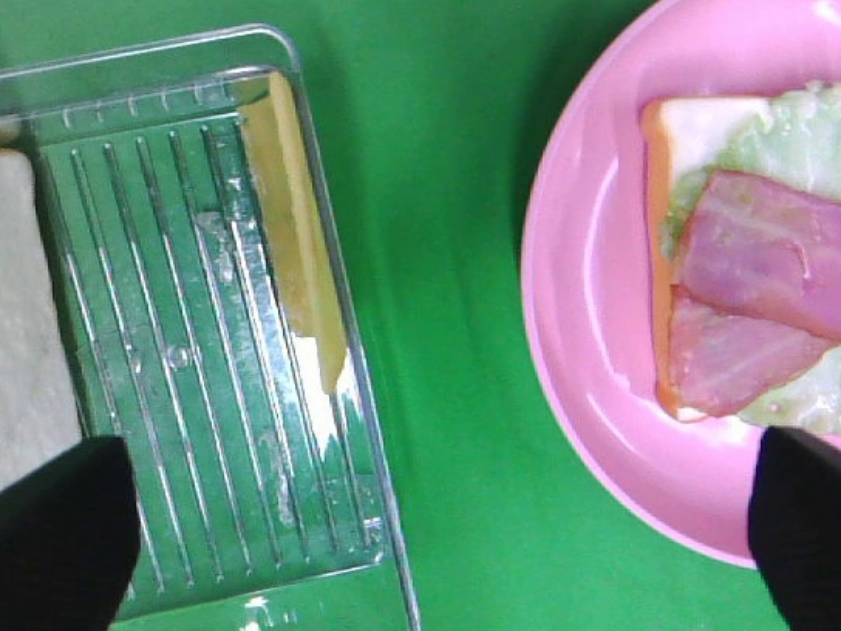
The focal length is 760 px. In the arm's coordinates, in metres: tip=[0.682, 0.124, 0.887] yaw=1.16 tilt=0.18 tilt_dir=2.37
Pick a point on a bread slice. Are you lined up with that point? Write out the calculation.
Bread slice: at (16, 418)
Spot straight below the gripper: (406, 288)
Offset right in the image: about -0.118 m
Offset up in the image: about -0.032 m
Image right, in the arm's axes = (cos(yaw), sin(yaw)) = (cos(1.16), sin(1.16)) = (0.399, 0.917)
Image up, in the arm's axes = (-sin(yaw), cos(yaw)) = (-0.917, 0.399)
Move = offset right * image right + offset up * image up = -0.118 * (0.399, 0.917) + (-0.032) * (-0.917, 0.399) = (-0.018, -0.121) m
Goal = tip + move = (0.682, 0.124) + (-0.018, -0.121) = (0.664, 0.003) m
Length of the move = sqrt((-0.018)^2 + (-0.121)^2) = 0.122 m
Lined up (within 0.02 m)? 0.122 >= 0.02, so no
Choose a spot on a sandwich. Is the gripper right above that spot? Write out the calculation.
Sandwich: at (795, 201)
Spot straight below the gripper: (406, 288)
Offset right in the image: about 0.124 m
Offset up in the image: about 0.036 m
Image right, in the arm's axes = (cos(yaw), sin(yaw)) = (cos(1.16), sin(1.16)) = (0.399, 0.917)
Image up, in the arm's axes = (-sin(yaw), cos(yaw)) = (-0.917, 0.399)
Move = offset right * image right + offset up * image up = 0.124 * (0.399, 0.917) + 0.036 * (-0.917, 0.399) = (0.016, 0.128) m
Goal = tip + move = (0.682, 0.124) + (0.016, 0.128) = (0.698, 0.252) m
Length of the move = sqrt(0.016^2 + 0.128^2) = 0.129 m
Lined up (within 0.02 m)? 0.129 >= 0.02, so no
